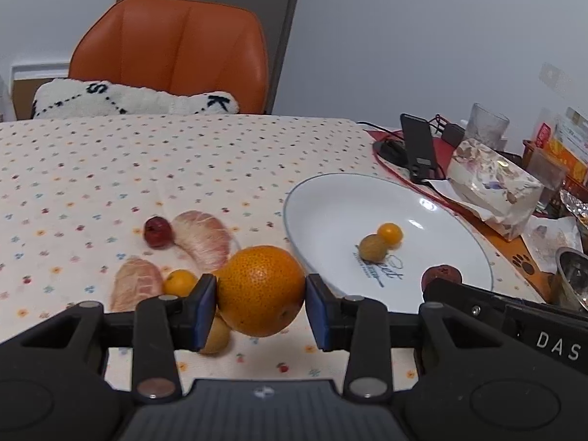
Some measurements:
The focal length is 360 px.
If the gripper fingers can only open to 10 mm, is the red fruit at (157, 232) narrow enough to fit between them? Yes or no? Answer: no
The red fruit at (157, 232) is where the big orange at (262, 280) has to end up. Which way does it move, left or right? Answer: left
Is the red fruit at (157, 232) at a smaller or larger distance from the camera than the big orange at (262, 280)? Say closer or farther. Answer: farther
